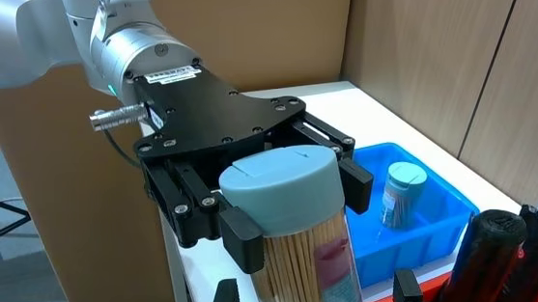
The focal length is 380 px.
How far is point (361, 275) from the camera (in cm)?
40.7
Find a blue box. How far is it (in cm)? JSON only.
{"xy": [384, 250], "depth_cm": 39.0}
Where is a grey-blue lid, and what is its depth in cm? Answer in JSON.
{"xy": [286, 187], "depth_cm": 13.6}
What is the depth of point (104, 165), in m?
0.763
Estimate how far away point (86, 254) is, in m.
0.858
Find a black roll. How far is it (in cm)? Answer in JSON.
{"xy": [495, 235], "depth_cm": 28.3}
